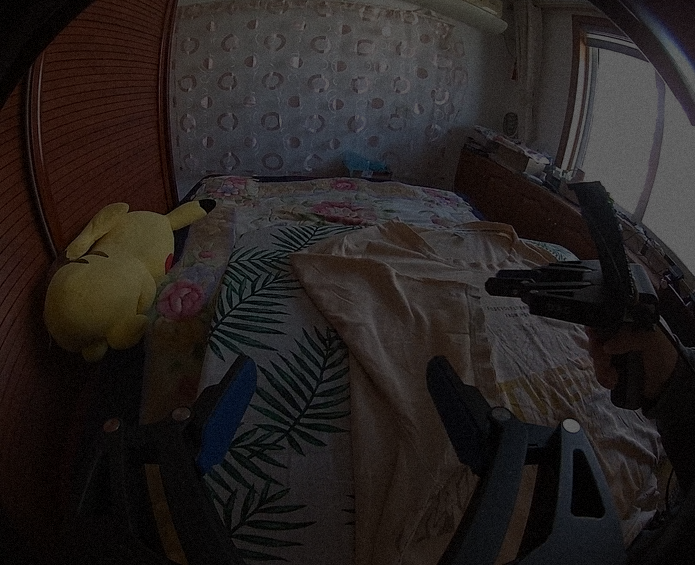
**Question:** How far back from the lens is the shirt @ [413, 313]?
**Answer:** 24.0 centimeters

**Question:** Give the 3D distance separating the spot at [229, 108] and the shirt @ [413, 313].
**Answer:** 194.0 centimeters

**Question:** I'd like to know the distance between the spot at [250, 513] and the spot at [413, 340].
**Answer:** 17.7 centimeters

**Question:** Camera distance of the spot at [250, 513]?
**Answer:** 10.7 centimeters

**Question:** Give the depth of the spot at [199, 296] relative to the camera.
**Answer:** 52.4 centimeters

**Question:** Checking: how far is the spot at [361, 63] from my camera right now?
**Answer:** 136.4 centimeters

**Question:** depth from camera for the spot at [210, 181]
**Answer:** 109.7 centimeters

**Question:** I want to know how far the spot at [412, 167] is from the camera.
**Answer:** 192.7 centimeters

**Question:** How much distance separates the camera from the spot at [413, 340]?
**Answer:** 21.5 centimeters

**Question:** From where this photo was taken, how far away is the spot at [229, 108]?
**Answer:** 142.0 centimeters

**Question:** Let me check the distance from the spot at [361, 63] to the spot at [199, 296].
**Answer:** 186.9 centimeters

